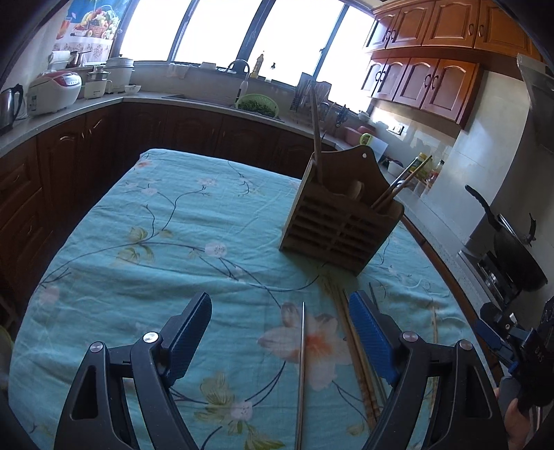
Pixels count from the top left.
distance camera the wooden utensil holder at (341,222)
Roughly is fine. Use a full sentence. The wooden utensil holder at (341,222) has a depth from the camera of 33 cm.
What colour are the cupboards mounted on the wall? Reddish brown
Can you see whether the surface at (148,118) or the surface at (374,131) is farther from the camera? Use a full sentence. As for the surface at (148,118) and the surface at (374,131), the farther away is the surface at (374,131).
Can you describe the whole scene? This is a kitchen with a table in the middle, covered by a cloth with a flower and branch pattern, and a brown holder and some thin sticks lie on it. A counter with appliances runs along the back under bright windows, and wooden cupboards hang on the right. Dark gripper jaws reach in from the bottom, and a similar gripper is partly visible at the right edge.
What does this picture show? A robot gripper's dark jaws are over a kitchen table that holds several thin sticks and a slatted brown holder.
